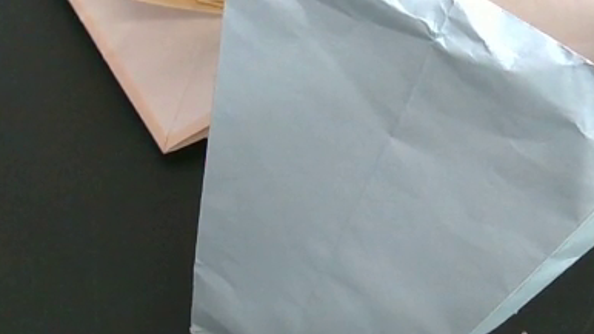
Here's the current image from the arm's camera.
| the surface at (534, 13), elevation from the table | 0.168 meters |
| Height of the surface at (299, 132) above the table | 0.203 meters |
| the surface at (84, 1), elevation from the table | 0.020 meters |
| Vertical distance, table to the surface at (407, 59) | 0.245 meters |
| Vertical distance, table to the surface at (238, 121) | 0.194 meters |
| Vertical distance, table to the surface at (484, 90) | 0.248 meters |
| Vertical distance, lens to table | 0.330 meters |
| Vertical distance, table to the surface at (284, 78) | 0.220 meters |
